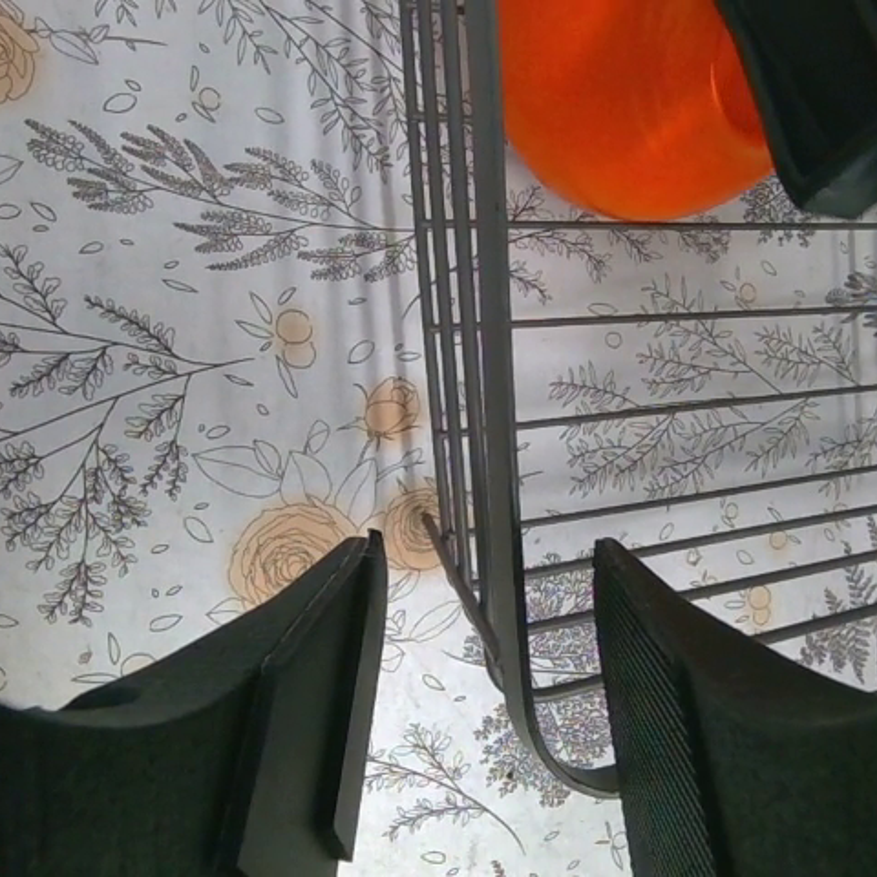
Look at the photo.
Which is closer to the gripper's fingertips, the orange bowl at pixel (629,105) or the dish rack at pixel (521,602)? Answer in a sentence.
Considering the orange bowl and the dish rack, the one nearest the gripper tips turns out to be the dish rack.
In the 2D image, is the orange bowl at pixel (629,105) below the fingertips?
No.
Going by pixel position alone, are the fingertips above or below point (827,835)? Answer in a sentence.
In the photo, the fingertips are above point (827,835).
